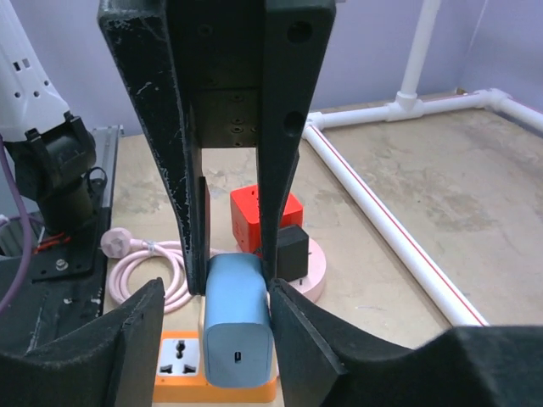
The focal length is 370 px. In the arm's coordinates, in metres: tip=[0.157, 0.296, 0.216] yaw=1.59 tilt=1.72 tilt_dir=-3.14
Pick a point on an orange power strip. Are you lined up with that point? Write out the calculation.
Orange power strip: pixel (181, 389)
Spot straight below the gripper: (219, 284)
Gap right in the image ≈ -0.043 m
Gap up in the image ≈ 0.043 m (measured parallel to the ground, though from here the point appears below the landing spot)
Image right, in the arm's axes = (cos(yaw), sin(yaw)) = (cos(1.59), sin(1.59)) = (-0.019, 1.000)
Image up, in the arm's axes = (-sin(yaw), cos(yaw)) = (-1.000, -0.019)
Move = gap right × image right + gap up × image up = -0.043 × (-0.019, 1.000) + 0.043 × (-1.000, -0.019) = (-0.042, -0.044) m
Goal = tip + move = (0.157, 0.296) + (-0.042, -0.044) = (0.115, 0.252) m
Length of the move = √((-0.042)² + (-0.044)²) = 0.061 m
Lined up (within 0.02 m)? 0.061 ≥ 0.02, so no
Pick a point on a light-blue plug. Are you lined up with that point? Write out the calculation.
Light-blue plug: pixel (237, 320)
Spot straight below the gripper: (219, 284)
Gap right in the image ≈ 0.007 m
Gap up in the image ≈ -0.018 m
Image right, in the arm's axes = (cos(yaw), sin(yaw)) = (cos(1.59), sin(1.59)) = (-0.019, 1.000)
Image up, in the arm's axes = (-sin(yaw), cos(yaw)) = (-1.000, -0.019)
Move = gap right × image right + gap up × image up = 0.007 × (-0.019, 1.000) + (-0.018) × (-1.000, -0.019) = (0.018, 0.007) m
Goal = tip + move = (0.157, 0.296) + (0.018, 0.007) = (0.175, 0.303) m
Length of the move = √(0.018² + 0.007²) = 0.019 m
Lined up (within 0.02 m)? 0.019 < 0.02, so yes
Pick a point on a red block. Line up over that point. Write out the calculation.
Red block: pixel (243, 197)
Spot straight below the gripper: (219, 284)
Gap right in the image ≈ 0.017 m
Gap up in the image ≈ 0.208 m
Image right, in the arm's axes = (cos(yaw), sin(yaw)) = (cos(1.59), sin(1.59)) = (-0.019, 1.000)
Image up, in the arm's axes = (-sin(yaw), cos(yaw)) = (-1.000, -0.019)
Move = gap right × image right + gap up × image up = 0.017 × (-0.019, 1.000) + 0.208 × (-1.000, -0.019) = (-0.208, 0.013) m
Goal = tip + move = (0.157, 0.296) + (-0.208, 0.013) = (-0.051, 0.309) m
Length of the move = √((-0.208)² + 0.013²) = 0.208 m
Lined up already (within 0.02 m)? 0.208 ≥ 0.02, so no
